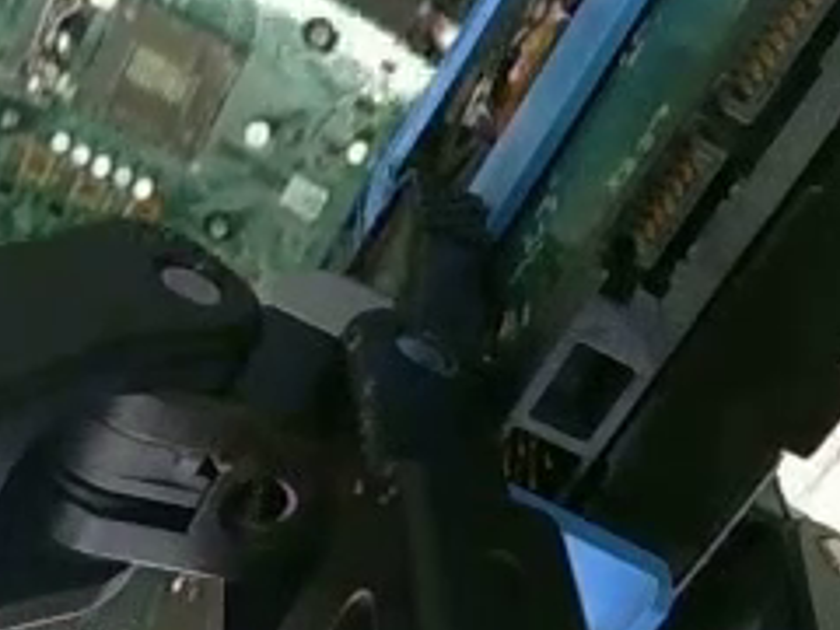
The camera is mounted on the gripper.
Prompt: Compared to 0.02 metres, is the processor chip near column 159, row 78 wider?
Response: yes

